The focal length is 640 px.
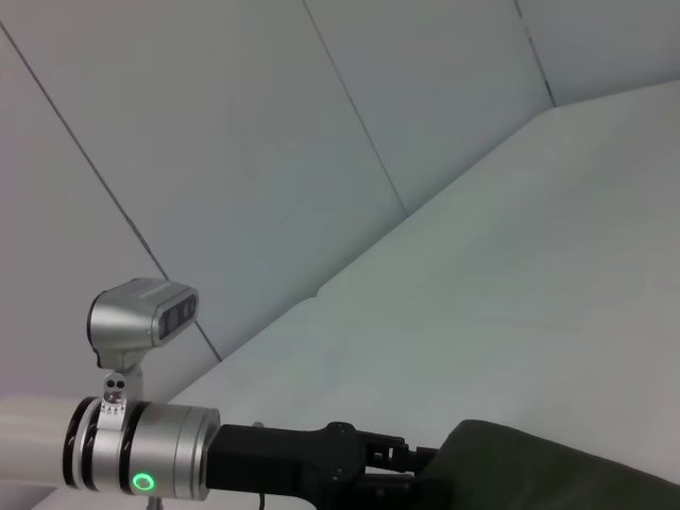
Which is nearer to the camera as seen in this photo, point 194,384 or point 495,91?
point 194,384

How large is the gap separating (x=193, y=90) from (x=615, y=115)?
619 millimetres

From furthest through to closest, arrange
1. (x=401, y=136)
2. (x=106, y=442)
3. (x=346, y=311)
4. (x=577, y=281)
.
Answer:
(x=401, y=136), (x=346, y=311), (x=577, y=281), (x=106, y=442)

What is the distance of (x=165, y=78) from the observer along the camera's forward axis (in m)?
0.841

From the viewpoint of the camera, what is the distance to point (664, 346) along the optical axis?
476 mm

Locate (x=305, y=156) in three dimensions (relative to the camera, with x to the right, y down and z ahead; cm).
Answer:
(-6.1, -15.0, 95.7)

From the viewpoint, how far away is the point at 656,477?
1.234ft

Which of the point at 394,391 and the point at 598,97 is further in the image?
the point at 598,97

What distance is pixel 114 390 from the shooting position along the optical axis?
1.329 ft

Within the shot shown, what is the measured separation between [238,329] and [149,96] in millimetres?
338

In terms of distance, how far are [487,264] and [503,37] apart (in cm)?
55.3

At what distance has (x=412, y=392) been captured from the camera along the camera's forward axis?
0.583m

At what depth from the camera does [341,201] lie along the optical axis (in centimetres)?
99.6

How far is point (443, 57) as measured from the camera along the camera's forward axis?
106.9cm

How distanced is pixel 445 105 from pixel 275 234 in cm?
37.5

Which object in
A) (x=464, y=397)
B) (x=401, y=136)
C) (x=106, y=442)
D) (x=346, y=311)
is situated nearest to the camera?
(x=106, y=442)

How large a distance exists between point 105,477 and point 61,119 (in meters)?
0.526

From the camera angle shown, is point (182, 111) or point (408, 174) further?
point (408, 174)

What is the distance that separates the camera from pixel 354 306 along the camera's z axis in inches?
32.62

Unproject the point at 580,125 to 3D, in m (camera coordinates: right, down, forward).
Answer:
(0.367, -0.206, 1.016)

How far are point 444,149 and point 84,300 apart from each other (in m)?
0.615

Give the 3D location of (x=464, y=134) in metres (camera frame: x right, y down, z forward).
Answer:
(0.204, -0.212, 1.109)

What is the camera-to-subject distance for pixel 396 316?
2.440ft
